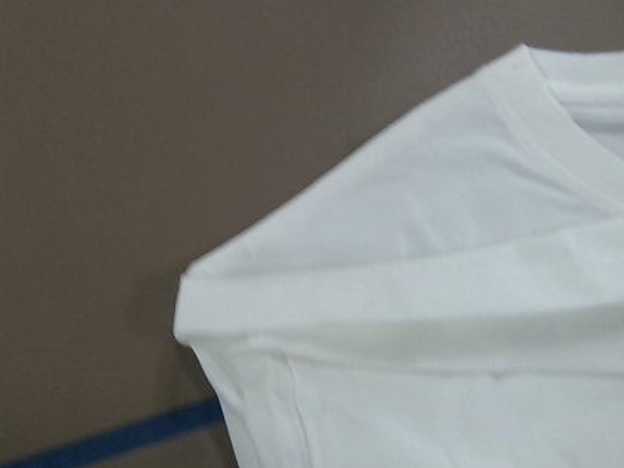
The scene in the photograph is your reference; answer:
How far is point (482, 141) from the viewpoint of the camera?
0.959ft

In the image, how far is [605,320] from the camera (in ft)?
0.844

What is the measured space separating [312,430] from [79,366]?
8.8cm

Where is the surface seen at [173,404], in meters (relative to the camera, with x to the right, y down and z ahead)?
(-0.050, 0.062, 0.249)

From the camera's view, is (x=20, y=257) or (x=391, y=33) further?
(x=391, y=33)

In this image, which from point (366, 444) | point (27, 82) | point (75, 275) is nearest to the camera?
point (366, 444)

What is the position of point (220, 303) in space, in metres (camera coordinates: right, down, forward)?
(-0.034, 0.026, 0.255)

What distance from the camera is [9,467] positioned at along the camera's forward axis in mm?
240

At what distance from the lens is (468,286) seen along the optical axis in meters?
0.257

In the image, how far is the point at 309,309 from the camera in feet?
0.822

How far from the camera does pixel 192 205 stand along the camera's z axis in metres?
0.278

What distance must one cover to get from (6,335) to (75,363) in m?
0.029

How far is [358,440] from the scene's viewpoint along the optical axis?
242mm

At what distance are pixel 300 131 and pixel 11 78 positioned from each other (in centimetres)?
12.9

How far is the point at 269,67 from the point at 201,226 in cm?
8.0

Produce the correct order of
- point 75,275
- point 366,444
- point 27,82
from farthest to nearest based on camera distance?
point 27,82 → point 75,275 → point 366,444

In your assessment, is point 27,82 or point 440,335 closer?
point 440,335

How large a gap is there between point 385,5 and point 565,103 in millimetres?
92

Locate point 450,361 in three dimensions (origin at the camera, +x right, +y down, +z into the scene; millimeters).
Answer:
(50, 46, 254)

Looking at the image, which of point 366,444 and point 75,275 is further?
point 75,275

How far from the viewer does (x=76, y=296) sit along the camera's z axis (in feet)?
0.860

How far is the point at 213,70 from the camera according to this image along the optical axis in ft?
0.990

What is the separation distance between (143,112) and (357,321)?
129mm
